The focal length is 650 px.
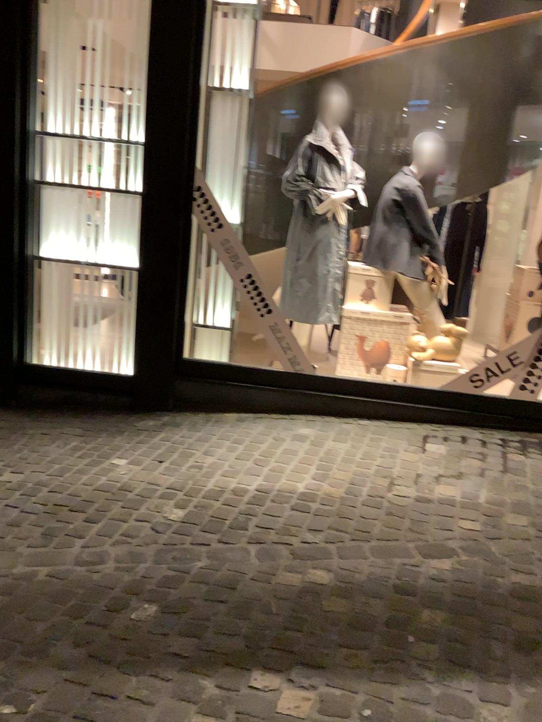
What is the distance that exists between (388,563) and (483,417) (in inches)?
69.8

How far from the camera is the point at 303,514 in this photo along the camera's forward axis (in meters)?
2.86

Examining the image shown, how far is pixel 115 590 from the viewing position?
229cm

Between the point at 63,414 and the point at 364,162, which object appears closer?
the point at 63,414

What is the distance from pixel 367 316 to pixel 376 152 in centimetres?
118

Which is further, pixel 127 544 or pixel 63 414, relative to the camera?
pixel 63 414

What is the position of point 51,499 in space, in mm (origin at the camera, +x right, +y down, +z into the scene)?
(-1005, 632, 2975)

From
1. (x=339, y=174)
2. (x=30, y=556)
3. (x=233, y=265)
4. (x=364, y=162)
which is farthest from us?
(x=364, y=162)

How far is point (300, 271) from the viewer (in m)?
4.26

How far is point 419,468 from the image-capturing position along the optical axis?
335 centimetres

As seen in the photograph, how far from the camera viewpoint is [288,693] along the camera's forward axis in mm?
1795

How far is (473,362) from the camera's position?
4056 millimetres

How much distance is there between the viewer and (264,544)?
8.57ft

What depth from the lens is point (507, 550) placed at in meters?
2.57

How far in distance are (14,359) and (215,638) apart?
2.84m

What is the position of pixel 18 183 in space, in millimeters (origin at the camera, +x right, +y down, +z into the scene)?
(-1588, -1116, 4030)

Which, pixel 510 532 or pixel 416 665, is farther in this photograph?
pixel 510 532

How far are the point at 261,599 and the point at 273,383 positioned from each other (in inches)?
80.3

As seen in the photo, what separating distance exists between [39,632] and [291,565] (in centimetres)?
90

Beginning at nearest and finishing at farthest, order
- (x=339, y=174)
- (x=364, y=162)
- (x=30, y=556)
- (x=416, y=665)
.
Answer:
(x=416, y=665)
(x=30, y=556)
(x=339, y=174)
(x=364, y=162)

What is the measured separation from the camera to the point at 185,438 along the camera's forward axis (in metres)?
3.65

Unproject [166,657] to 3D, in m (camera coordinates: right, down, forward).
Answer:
(-0.31, 0.87, 1.93)

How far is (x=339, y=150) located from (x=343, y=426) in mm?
1822
